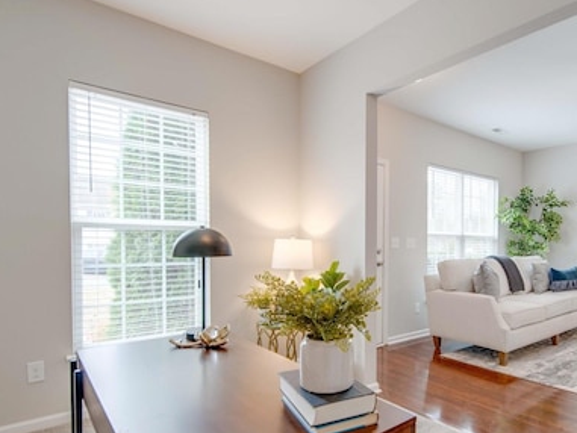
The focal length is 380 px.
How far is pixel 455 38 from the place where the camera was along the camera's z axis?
2.22 metres

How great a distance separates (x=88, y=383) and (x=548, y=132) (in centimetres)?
569

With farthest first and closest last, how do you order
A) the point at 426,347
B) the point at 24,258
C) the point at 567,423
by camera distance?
1. the point at 426,347
2. the point at 24,258
3. the point at 567,423

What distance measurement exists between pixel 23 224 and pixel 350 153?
2.15 metres

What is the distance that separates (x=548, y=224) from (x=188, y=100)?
5.15m

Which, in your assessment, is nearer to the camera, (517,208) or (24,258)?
(24,258)

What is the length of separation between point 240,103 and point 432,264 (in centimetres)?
298

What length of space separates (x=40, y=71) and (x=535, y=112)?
457cm

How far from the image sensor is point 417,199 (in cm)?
450

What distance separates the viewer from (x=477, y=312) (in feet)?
10.8

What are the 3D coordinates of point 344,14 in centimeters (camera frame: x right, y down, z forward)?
(43, -137, 276)

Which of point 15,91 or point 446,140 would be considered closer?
point 15,91

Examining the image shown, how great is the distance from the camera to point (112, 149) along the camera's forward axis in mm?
2922

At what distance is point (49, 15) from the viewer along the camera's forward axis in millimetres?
2792

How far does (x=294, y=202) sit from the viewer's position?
11.8ft

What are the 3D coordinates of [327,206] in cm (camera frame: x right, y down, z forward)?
(37, -7, 324)

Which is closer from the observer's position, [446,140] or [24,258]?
[24,258]

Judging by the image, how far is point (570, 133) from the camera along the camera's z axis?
15.6ft

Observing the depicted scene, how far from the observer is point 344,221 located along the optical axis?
3.04 metres

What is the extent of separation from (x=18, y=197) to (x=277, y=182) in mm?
1746

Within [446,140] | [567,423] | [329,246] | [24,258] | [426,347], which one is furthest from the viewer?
[446,140]

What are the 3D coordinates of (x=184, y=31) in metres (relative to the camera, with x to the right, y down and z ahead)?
(-0.71, -1.34, 3.18)

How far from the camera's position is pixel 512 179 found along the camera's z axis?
5.66m
